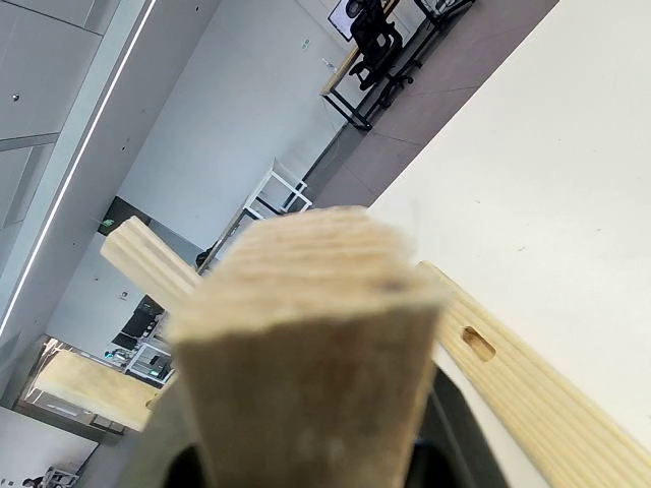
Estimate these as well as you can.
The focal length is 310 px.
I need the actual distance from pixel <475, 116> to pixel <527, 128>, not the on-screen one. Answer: The vector from pixel <475, 116> to pixel <527, 128> has a length of 94 mm.
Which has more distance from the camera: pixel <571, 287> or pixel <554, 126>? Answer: Of pixel <554, 126> and pixel <571, 287>, the one farther from the camera is pixel <554, 126>.
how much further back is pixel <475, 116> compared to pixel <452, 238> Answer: The front-to-back separation from pixel <452, 238> back to pixel <475, 116> is 75 mm.
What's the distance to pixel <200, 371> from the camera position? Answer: Pixel <200, 371> is at a depth of 49 mm.
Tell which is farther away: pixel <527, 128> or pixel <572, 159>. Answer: Comparing pixel <527, 128> with pixel <572, 159>, the object at greater depth is pixel <527, 128>.
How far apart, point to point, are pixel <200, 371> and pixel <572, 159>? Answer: The actual distance between pixel <200, 371> and pixel <572, 159> is close to 295 mm.
